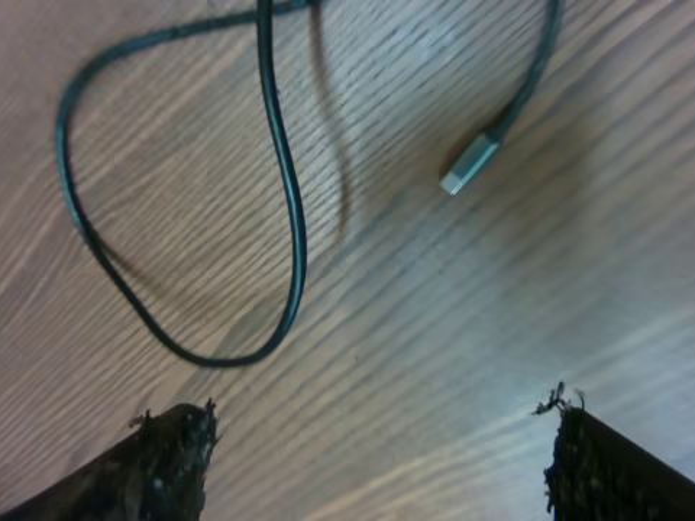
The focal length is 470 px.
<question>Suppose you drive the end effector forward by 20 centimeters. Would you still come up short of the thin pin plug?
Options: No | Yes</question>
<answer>No</answer>
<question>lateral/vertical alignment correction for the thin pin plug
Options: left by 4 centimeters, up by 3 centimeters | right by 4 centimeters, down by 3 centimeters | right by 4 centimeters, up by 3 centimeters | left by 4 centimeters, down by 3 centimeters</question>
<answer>right by 4 centimeters, up by 3 centimeters</answer>
